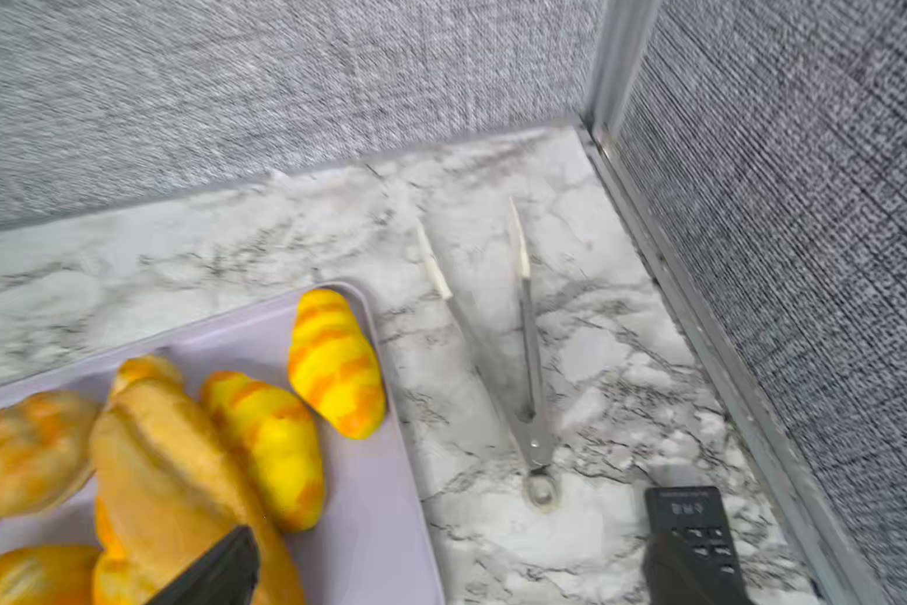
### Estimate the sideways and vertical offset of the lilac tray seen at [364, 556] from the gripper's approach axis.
left: 56mm, then down: 147mm

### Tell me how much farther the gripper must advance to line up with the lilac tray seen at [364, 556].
102mm

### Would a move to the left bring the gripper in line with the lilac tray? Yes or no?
yes

